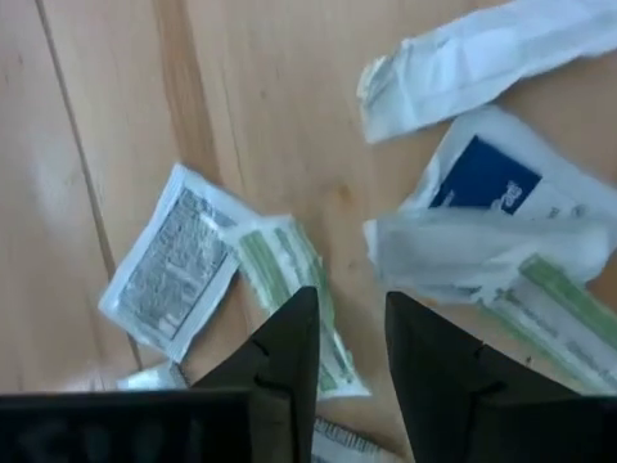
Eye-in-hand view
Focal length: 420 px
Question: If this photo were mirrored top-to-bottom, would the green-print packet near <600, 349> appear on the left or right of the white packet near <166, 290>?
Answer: Right

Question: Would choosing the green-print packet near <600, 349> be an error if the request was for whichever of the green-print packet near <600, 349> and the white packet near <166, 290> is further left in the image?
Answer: Yes

